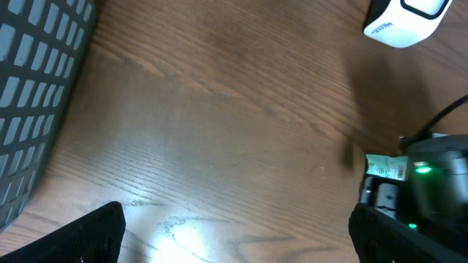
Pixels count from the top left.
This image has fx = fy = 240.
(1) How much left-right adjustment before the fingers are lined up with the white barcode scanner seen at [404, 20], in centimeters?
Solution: right by 25.2 centimeters
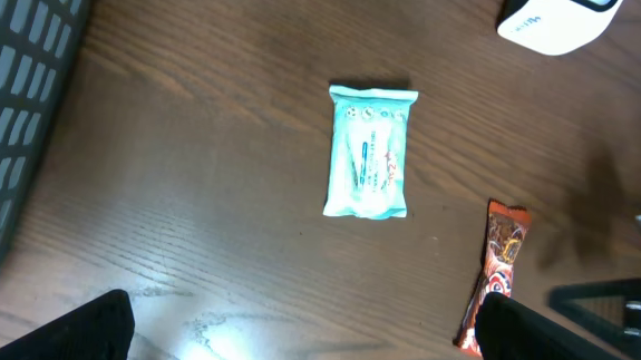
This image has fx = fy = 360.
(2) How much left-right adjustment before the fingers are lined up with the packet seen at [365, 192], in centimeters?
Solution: right by 6.3 centimeters
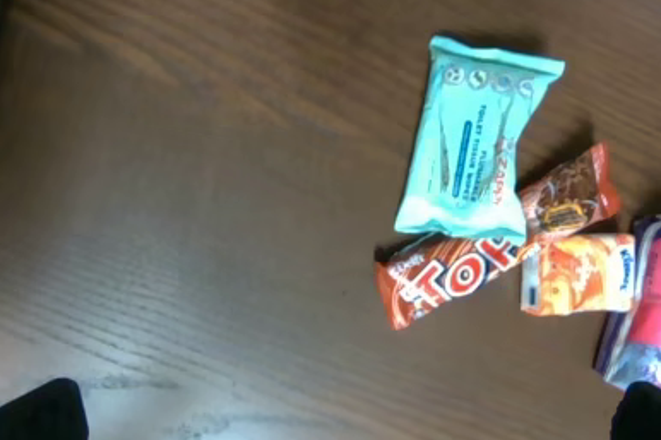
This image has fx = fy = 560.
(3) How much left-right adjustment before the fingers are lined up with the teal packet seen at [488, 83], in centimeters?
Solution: right by 8.9 centimeters
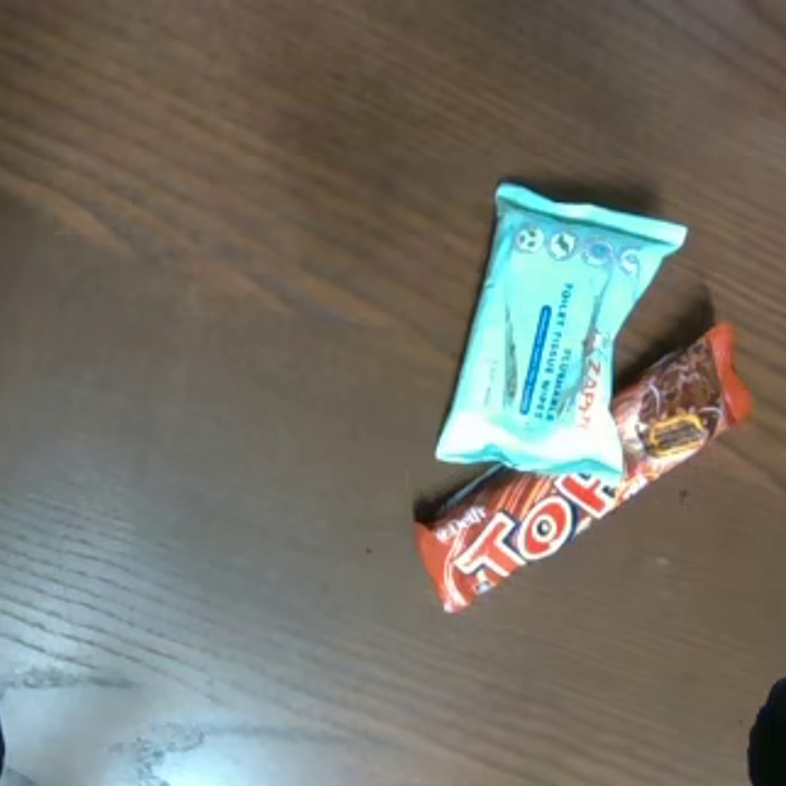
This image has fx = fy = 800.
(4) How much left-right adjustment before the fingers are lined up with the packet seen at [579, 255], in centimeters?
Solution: right by 9.3 centimeters
